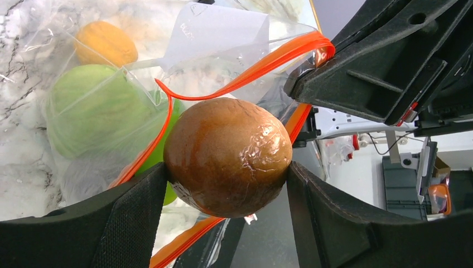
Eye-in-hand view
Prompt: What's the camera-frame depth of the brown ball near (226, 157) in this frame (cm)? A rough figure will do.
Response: Somewhere near 11 centimeters.

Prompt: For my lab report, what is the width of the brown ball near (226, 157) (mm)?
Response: Around 66 millimeters across.

